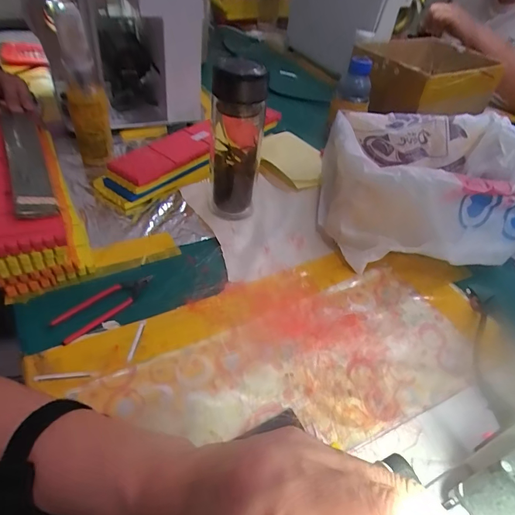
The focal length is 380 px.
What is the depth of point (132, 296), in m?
0.42
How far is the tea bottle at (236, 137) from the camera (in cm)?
51.7
